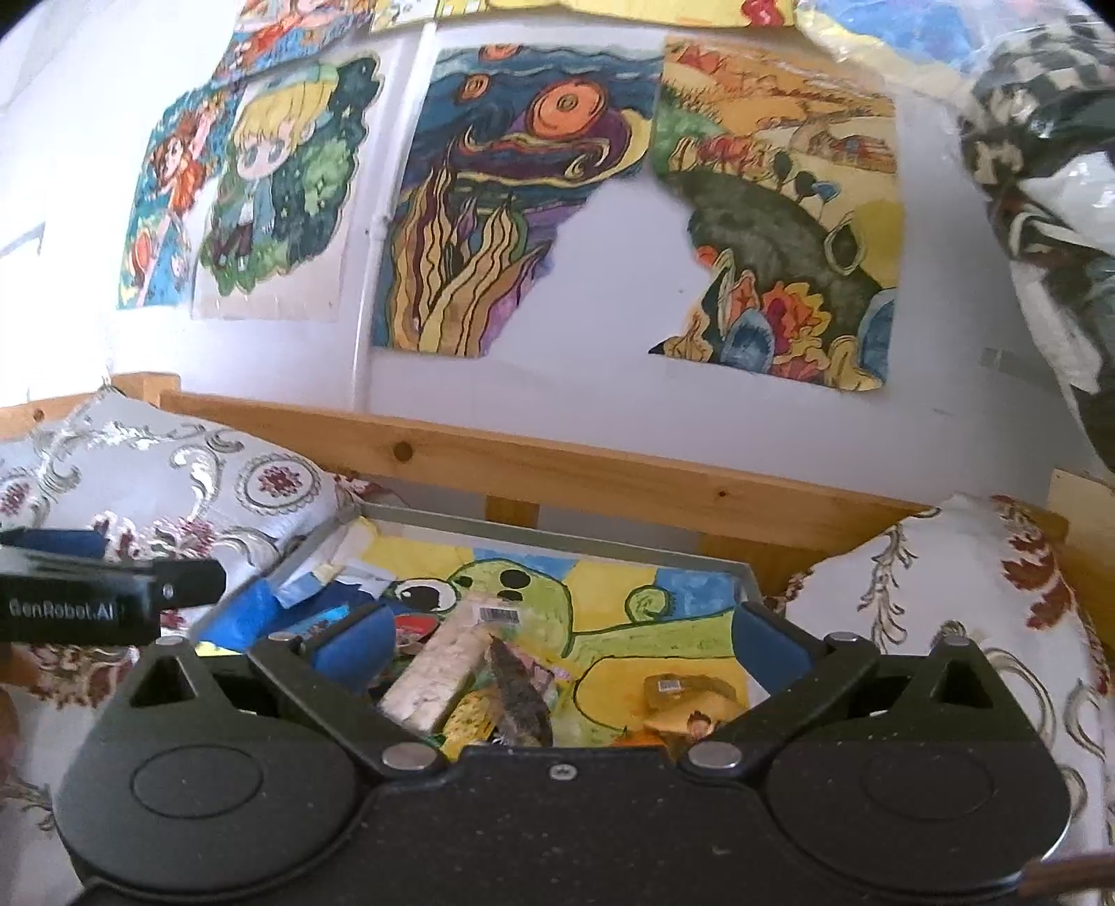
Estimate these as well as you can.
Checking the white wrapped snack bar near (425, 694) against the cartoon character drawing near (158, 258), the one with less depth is the white wrapped snack bar.
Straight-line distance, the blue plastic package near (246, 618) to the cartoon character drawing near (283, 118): 24.1 inches.
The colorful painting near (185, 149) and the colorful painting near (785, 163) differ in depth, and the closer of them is the colorful painting near (785, 163).
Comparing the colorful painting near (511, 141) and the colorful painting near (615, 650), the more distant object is the colorful painting near (511, 141).
